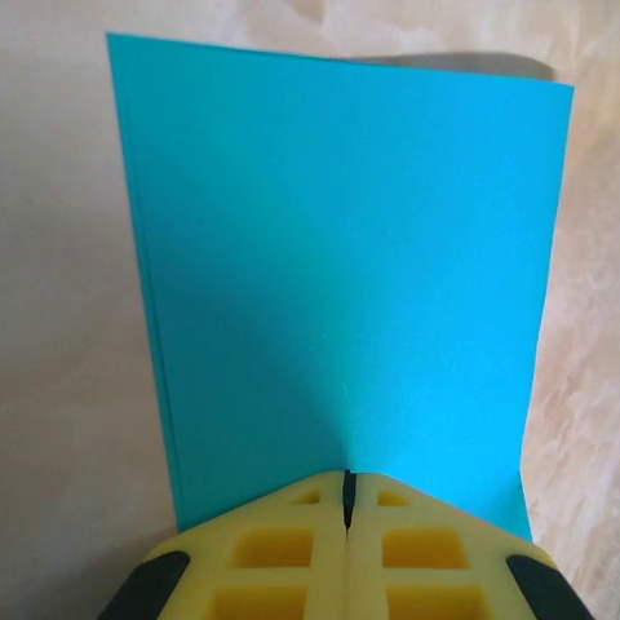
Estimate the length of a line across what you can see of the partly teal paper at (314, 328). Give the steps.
Real size: about 5.9 cm
Endpoints: (300, 478), (340, 62)
Apparent size = sqrt((340 - 300)^2 + (478 - 62)^2) = 418 px
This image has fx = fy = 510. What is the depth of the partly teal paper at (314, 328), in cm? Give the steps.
Depth = focal length * real size / apparent size = 510 * 5.9 / 418 = 7.2 cm
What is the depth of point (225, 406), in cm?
6.5
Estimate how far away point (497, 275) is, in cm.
9.6
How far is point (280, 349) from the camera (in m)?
0.068
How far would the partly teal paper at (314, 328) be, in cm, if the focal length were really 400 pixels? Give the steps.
Depth = focal length * real size / apparent size = 400 * 5.9 / 418 = 5.6 cm
